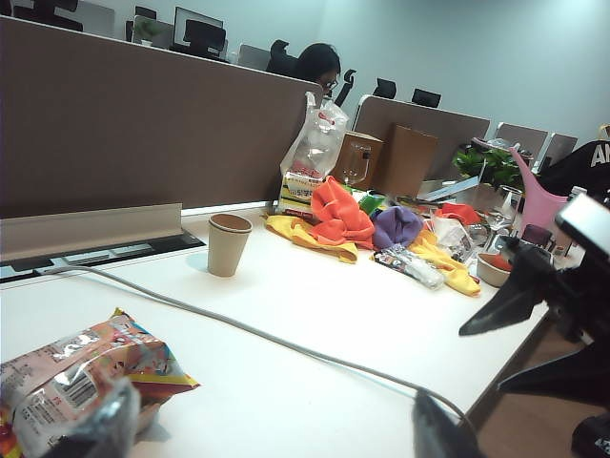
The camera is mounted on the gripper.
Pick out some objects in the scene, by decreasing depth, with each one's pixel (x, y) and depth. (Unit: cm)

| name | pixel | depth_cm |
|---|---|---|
| computer monitor | [426, 98] | 475.9 |
| green potted plant | [146, 29] | 435.4 |
| green potted plant | [500, 169] | 155.5 |
| brown cardboard box | [405, 159] | 147.6 |
| clear wine glass | [502, 214] | 145.1 |
| pink watering can | [540, 206] | 143.6 |
| orange cloth | [465, 214] | 133.6 |
| clear wine glass | [355, 168] | 121.4 |
| brown cardboard box | [351, 138] | 118.6 |
| snack bag | [315, 150] | 110.8 |
| purple cloth | [398, 224] | 110.8 |
| orange cloth | [342, 220] | 106.1 |
| clear plastic bag | [397, 258] | 103.8 |
| yellow cloth | [295, 229] | 103.4 |
| yellow cloth | [457, 276] | 101.9 |
| brown paper cup | [228, 234] | 74.9 |
| snack bag | [46, 391] | 35.3 |

